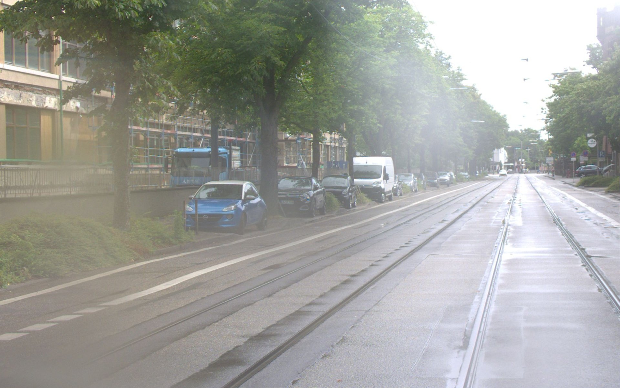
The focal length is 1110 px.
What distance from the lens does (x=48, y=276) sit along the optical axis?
17778 mm

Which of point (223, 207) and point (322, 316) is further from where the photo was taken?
point (223, 207)

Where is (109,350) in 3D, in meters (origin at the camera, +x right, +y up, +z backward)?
(-1.73, -1.39, -9.66)

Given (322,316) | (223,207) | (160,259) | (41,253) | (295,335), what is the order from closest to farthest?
(295,335) → (322,316) → (41,253) → (160,259) → (223,207)

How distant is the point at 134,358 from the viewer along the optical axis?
362 inches

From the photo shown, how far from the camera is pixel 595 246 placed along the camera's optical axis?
21.8 metres

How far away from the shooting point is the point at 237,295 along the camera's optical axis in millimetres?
14161

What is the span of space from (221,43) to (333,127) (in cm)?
1450

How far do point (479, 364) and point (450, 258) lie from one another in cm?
1054

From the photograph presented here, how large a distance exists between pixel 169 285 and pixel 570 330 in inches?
288

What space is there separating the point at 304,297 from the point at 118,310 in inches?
89.2

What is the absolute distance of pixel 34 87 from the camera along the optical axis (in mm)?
48854

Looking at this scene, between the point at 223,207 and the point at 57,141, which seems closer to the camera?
the point at 223,207

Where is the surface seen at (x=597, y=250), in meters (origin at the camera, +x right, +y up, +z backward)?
(5.41, -1.11, -20.70)

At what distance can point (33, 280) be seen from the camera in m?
17.2

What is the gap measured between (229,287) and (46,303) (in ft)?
8.15

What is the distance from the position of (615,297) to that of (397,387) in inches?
231

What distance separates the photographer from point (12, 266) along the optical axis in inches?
679

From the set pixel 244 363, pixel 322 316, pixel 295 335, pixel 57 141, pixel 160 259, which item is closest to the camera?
pixel 244 363

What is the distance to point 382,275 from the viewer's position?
16.2 metres

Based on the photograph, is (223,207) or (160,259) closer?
(160,259)

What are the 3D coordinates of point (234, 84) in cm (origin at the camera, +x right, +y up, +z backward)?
(-236, 334, -3543)

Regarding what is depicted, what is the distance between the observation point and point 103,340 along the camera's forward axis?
10534mm
